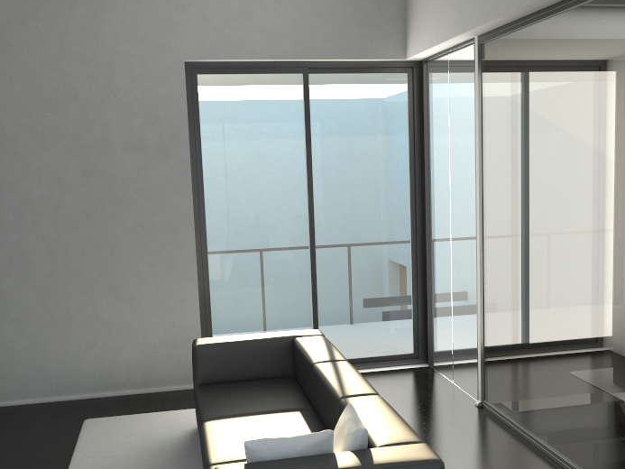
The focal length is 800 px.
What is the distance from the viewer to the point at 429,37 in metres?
6.23

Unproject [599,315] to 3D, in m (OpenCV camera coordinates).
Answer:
(1.53, 0.43, 4.18)

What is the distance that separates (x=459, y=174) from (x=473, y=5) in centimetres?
135

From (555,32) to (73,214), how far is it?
155 inches

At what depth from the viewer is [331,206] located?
6.99 meters

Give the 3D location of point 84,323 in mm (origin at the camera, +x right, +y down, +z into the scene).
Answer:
(-1852, 726, 6577)

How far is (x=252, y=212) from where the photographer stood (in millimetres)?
6850

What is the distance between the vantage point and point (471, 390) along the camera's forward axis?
6.14m

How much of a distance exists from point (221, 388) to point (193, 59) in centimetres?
275

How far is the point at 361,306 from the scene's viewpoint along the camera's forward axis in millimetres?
7110

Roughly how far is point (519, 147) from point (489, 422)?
193 centimetres

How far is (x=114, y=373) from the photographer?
665 centimetres

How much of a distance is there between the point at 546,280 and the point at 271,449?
2.29 m

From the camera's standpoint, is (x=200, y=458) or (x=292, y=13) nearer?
(x=200, y=458)

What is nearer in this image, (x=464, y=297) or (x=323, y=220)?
(x=464, y=297)

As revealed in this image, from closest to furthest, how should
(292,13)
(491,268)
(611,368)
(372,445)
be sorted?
(372,445)
(611,368)
(491,268)
(292,13)

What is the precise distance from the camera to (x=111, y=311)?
6.61 meters

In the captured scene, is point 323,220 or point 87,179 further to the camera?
point 323,220

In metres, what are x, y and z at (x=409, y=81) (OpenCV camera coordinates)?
(0.84, -1.33, 7.02)

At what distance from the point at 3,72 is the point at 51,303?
1821 millimetres

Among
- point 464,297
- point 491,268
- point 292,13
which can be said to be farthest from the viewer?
point 292,13

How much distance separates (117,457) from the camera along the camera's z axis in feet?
17.0

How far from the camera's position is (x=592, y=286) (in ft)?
13.9
